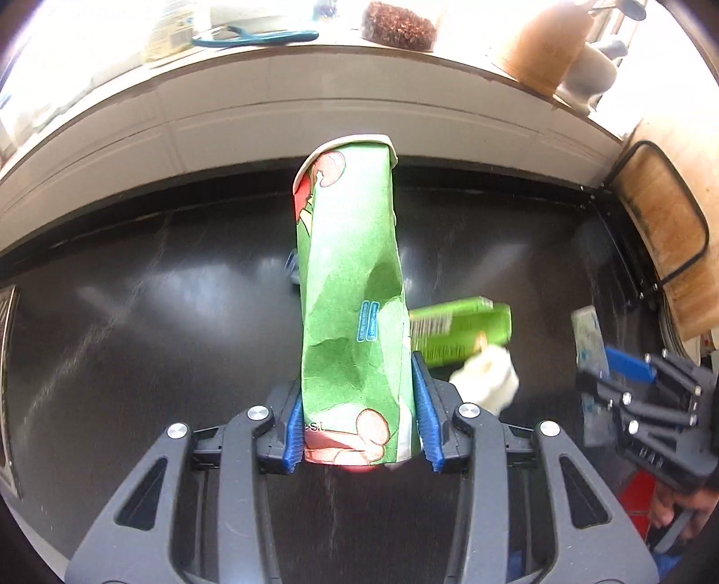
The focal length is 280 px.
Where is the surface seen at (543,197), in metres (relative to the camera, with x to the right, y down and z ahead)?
(0.313, -0.161, 0.375)

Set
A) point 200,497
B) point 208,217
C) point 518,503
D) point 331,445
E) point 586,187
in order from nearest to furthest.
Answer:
1. point 200,497
2. point 331,445
3. point 518,503
4. point 208,217
5. point 586,187

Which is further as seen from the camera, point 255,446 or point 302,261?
point 302,261

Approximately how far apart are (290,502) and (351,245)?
218 mm

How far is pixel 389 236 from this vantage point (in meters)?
0.094

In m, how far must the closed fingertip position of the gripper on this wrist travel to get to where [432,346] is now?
0.102

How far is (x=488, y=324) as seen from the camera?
223 mm

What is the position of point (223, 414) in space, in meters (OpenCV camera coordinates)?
(-0.119, 0.106, 0.201)

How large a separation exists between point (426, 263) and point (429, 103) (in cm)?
17.7

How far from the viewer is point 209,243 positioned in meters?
0.268

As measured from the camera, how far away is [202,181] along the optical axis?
26.2 centimetres

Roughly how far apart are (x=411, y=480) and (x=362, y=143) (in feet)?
0.811

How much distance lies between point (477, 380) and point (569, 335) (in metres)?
0.211

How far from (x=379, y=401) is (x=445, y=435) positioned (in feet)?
0.083

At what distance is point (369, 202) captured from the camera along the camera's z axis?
0.094 meters

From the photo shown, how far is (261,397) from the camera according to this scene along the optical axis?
0.699 feet

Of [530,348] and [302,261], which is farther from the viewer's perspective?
[530,348]

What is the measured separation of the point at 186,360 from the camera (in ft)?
0.704

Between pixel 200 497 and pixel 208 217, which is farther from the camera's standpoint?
pixel 208 217

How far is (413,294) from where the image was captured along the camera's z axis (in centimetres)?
27.3

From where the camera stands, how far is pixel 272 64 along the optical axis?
174 millimetres

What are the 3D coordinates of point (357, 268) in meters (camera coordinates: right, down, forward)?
(-0.001, -0.007, 0.090)

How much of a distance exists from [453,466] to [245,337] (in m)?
0.215

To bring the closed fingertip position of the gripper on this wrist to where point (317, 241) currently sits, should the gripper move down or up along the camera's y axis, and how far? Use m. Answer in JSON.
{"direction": "up", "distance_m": 0.052}

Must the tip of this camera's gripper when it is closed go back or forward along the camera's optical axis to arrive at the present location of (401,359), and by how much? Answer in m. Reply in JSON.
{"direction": "back", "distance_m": 0.038}

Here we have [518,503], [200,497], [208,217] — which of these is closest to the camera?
[200,497]

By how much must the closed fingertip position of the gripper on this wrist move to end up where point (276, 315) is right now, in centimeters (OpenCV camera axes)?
(-7.7, -1.3, 11.5)
